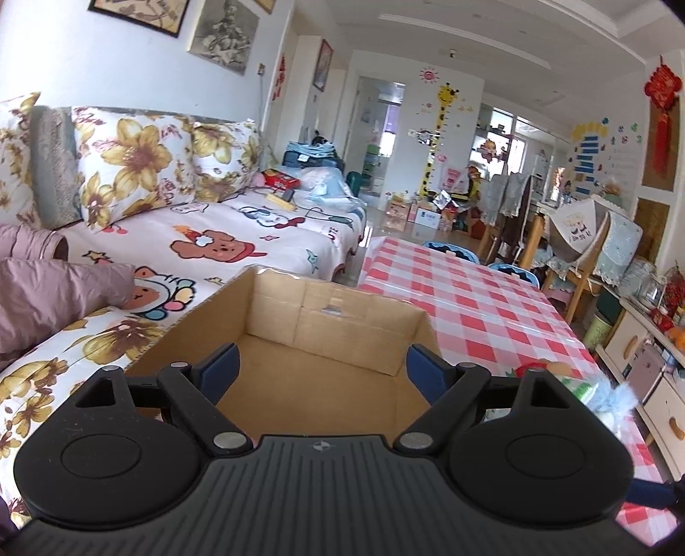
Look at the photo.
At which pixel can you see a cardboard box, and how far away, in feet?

[326, 317], 1.0 feet

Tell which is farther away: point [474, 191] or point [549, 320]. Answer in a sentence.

The farther one is point [474, 191].

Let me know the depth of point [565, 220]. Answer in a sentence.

It's 4.8 feet away.

